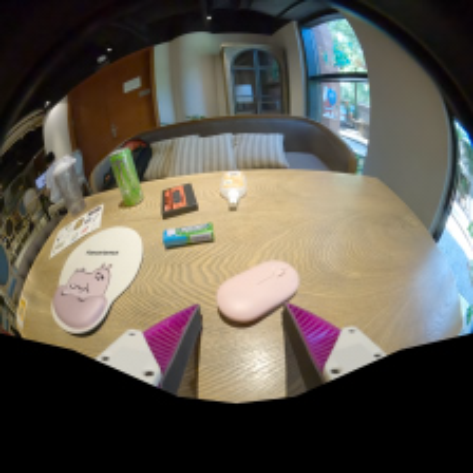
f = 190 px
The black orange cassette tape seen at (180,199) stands 1.7 centimetres high.
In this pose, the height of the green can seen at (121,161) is 13.9 centimetres.
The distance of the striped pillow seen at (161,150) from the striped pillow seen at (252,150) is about 71.1 centimetres.
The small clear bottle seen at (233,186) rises 2.6 centimetres from the table.
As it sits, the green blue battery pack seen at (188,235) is 2.4 centimetres tall.
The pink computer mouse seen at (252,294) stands 2.2 centimetres high.
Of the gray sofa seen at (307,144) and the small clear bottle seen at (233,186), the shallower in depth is the small clear bottle.
